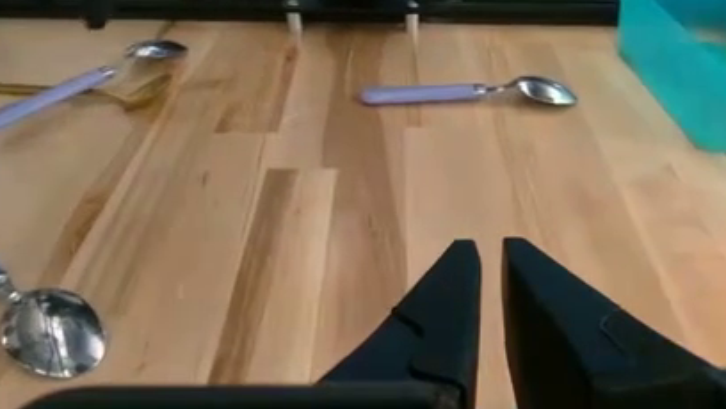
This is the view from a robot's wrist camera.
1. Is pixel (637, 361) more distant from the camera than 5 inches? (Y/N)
N
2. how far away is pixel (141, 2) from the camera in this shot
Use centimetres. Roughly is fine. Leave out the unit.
54
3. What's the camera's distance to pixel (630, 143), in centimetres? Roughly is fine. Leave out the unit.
38
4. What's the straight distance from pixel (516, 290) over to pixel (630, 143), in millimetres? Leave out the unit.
346
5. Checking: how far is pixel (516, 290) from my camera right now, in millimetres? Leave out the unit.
84
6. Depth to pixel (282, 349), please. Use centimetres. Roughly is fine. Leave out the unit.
28
